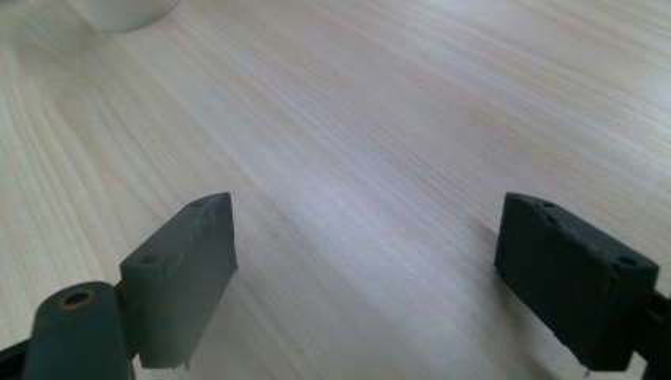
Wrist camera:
**Need to know the nearer one: the spot at (x=405, y=176) or the spot at (x=364, y=326).**
The spot at (x=364, y=326)

**Depth estimate for the spot at (x=195, y=132), please.**
Around 13.9 centimeters

**From this vantage point, how far off is the spot at (x=265, y=27)?**
Around 16.7 centimeters

**Of the spot at (x=428, y=89) and the spot at (x=421, y=345), which sits deeper in the scene?**
The spot at (x=428, y=89)

